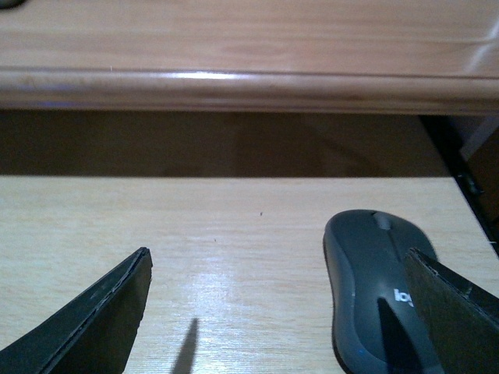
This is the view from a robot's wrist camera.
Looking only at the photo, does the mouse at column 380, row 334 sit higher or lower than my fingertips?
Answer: Lower.
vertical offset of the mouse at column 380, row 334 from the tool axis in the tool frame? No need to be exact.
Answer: Down 5 centimetres.
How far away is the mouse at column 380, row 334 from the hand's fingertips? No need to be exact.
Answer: Approximately 7 centimetres.
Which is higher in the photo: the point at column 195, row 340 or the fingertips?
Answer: The fingertips.
